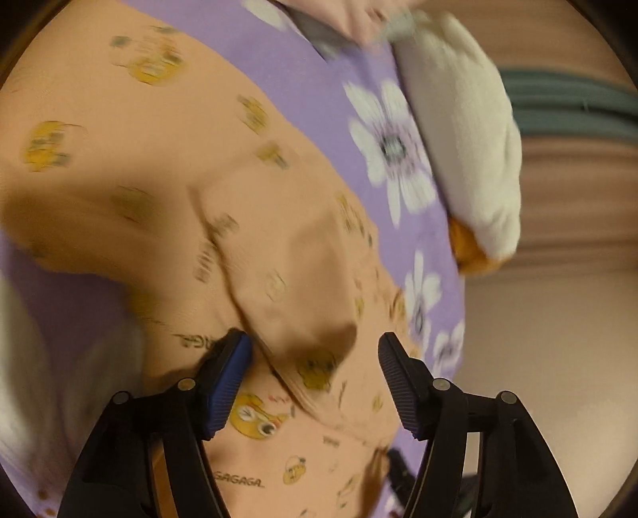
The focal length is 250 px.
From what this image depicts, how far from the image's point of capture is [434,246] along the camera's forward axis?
0.425 metres

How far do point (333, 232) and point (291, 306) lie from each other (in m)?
0.060

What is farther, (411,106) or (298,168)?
(411,106)

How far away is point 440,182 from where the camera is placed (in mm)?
381

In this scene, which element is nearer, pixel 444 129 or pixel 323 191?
pixel 323 191

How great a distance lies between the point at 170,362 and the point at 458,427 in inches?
3.98

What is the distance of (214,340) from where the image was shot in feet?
0.308

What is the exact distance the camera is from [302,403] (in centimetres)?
13.3

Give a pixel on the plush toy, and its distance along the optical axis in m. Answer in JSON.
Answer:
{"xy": [463, 132], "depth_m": 0.283}

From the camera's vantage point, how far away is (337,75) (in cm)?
23.2

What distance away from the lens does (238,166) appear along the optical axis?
0.107m

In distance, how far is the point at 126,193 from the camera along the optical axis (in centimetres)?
6.4

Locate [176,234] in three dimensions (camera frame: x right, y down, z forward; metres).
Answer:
(-0.053, -0.014, 0.080)

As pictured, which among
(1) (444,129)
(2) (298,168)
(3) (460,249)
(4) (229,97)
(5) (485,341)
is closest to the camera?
(4) (229,97)

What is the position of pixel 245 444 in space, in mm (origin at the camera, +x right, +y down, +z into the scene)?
(-37, 86, 98)

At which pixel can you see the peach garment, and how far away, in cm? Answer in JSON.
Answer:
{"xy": [168, 167], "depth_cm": 7.7}

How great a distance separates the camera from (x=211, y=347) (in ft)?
0.302

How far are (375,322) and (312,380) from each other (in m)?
0.117

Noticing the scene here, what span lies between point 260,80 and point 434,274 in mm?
452
